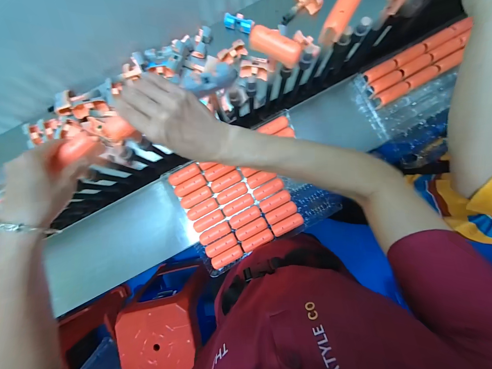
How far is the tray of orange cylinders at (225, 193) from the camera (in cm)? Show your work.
Edges: (175, 195), (294, 131)
Actual size ≈ 33.1 cm
Size in pixels = √((294 - 175)² + (195 - 131)²) = 135 px
Focal length ≈ 220 px
Depth = focal length · actual size / size in pixels = 220 · 33.1 / 135 = 53.9 cm
